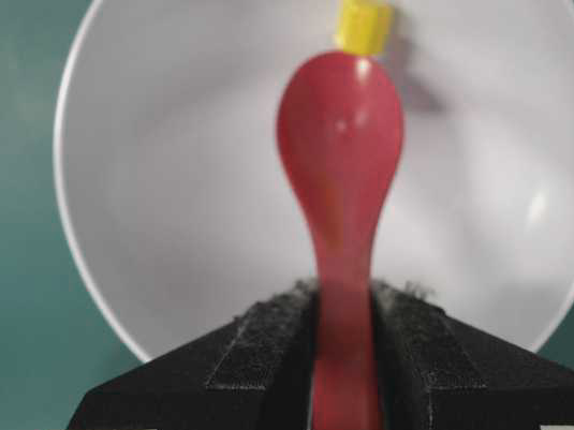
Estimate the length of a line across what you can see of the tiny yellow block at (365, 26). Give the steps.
Physical span ≈ 1.5 cm
Edges: (338, 22), (388, 31)
Span in the image = √((388 − 338)² + (31 − 22)²) = 51 px
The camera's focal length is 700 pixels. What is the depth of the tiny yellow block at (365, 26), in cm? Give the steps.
Distance = focal length × physical span ÷ span in the image = 700 × 1.5 ÷ 51 = 20.6 cm
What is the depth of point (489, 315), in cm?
21.3
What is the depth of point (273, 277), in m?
0.247
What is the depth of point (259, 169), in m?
0.248
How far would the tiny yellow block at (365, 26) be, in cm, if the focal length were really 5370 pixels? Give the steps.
Distance = focal length × physical span ÷ span in the image = 5370 × 1.5 ÷ 51 = 157.9 cm
